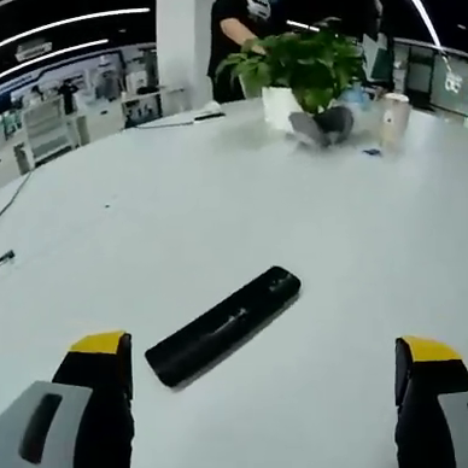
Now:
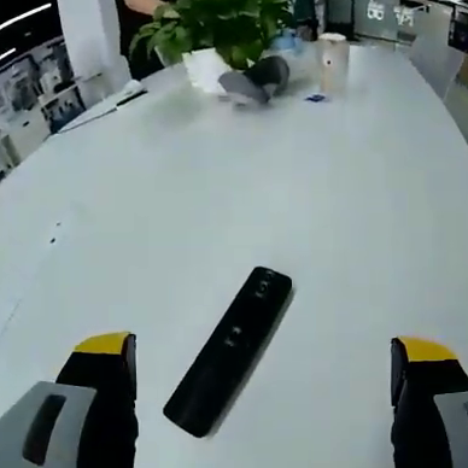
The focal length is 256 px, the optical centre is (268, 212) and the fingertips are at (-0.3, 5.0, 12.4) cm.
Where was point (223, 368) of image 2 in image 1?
[216, 336]
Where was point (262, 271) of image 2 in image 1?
[278, 270]
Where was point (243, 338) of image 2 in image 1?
[243, 315]
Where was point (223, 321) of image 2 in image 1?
[231, 298]
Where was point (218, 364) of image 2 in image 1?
[214, 332]
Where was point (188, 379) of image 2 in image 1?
[182, 334]
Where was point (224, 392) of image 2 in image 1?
[210, 355]
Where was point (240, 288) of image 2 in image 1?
[254, 278]
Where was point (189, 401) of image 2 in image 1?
[176, 356]
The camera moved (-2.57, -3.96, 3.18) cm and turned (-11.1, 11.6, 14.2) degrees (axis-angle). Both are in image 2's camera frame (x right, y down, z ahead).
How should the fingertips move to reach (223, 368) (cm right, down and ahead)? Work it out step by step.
In image 1: (216, 336)
Lens distortion: too large to triangulate
Depth ≈ 15.9 cm
Right of the camera ≈ -3.3 cm
Down from the camera ≈ 11.3 cm
Offset = (right, down, depth) - fingertips = (-3.3, 11.3, 15.9) - (-0.3, 5.0, 12.4) = (-3.0, 6.3, 3.5) cm
Would the fingertips close on that exact spot? no
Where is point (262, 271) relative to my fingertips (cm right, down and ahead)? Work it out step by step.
In image 1: (278, 270)
Lens distortion: small
Corrected for the turn = (278, 270) rotated by (11.1, -11.6, -14.2) degrees = (234, 222)
Disparity in y = 222 - 271 = -49 px
Pixels from centre = 222 - 212 = 10 px
Depth = (focal length * move down - pixels from centre * move ahead) / disparity = (256 * (-3.96) - 10 * 3.18) / (-49) = (-1013.76 - 31.8) / (-49) = -1045.56 / (-49) = 21.3 cm
Right of the camera = (x - centre x) * depth / focal length = (262 - 268) * 21.3 / 256 = -0.5 cm
Down from the camera = (y - centre y) * depth / focal length = (271 - 212) * 21.3 / 256 = 4.9 cm
Offset = (right, down, depth) - fingertips = (-0.5, 4.9, 21.3) - (-0.3, 5.0, 12.4) = (-0.2, -0.1, 8.9) cm
Would the fingertips close on that exact spot? no
